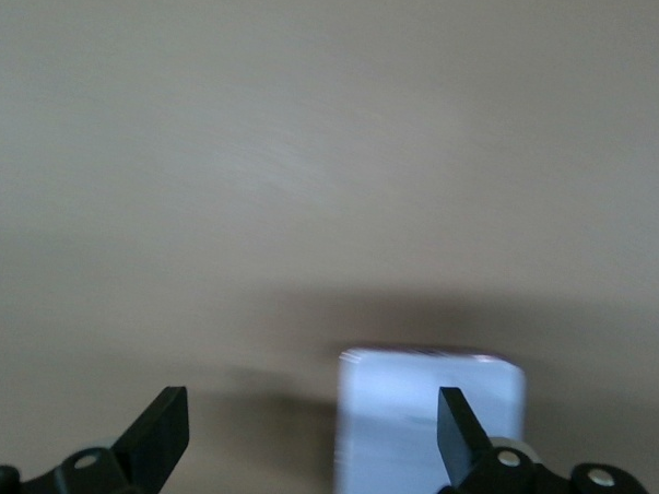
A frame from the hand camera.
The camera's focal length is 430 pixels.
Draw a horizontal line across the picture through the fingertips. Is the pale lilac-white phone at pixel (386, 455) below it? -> Yes.
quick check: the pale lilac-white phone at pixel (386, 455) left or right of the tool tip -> Right.
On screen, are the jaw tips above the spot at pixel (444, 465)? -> Yes.
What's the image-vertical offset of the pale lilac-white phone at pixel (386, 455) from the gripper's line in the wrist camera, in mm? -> 35mm down.
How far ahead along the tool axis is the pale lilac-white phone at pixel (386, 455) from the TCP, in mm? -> 17mm.
